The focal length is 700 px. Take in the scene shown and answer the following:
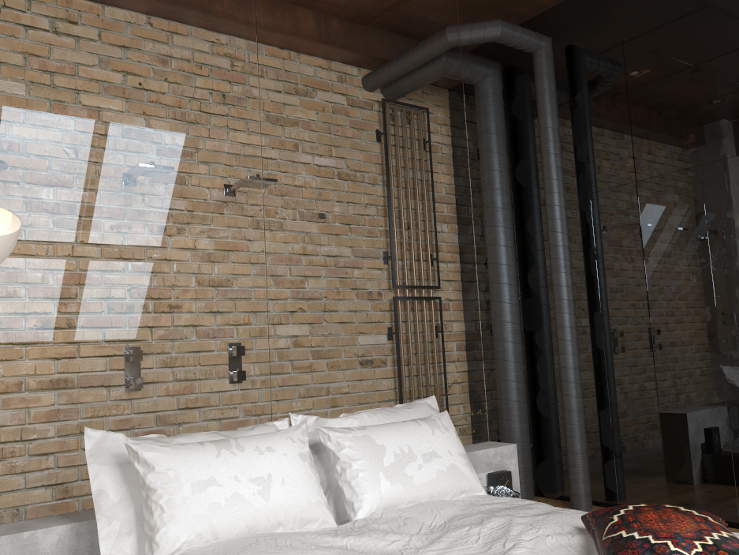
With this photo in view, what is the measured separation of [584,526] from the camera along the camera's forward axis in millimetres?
2359

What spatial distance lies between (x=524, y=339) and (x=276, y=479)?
287 centimetres

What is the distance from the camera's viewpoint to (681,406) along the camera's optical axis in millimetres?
4053

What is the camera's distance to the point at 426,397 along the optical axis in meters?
3.80

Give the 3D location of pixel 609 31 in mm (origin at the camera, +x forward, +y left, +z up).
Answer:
(4493, -1544, 1585)

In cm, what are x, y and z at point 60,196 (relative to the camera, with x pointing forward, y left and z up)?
(280, 123, 32)

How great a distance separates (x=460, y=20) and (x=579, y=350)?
8.07 feet

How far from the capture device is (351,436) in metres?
2.89

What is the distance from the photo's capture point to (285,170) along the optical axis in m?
3.44

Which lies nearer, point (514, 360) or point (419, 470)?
point (419, 470)

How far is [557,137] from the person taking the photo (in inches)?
180

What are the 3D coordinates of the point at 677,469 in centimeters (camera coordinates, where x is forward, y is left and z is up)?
(406, -179, -112)

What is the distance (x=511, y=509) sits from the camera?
263cm

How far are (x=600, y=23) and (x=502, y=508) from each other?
3.29 m

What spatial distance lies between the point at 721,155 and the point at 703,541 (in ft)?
9.11

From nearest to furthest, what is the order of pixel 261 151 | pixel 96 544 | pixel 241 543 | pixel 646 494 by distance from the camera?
pixel 241 543, pixel 96 544, pixel 261 151, pixel 646 494

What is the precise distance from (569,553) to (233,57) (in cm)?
258

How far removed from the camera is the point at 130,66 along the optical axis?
303cm

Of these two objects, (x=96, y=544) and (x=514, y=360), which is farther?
(x=514, y=360)

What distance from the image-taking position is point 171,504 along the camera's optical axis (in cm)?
232

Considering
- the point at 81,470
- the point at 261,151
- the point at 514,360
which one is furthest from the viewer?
the point at 514,360

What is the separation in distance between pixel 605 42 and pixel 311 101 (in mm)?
2142

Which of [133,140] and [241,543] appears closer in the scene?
[241,543]
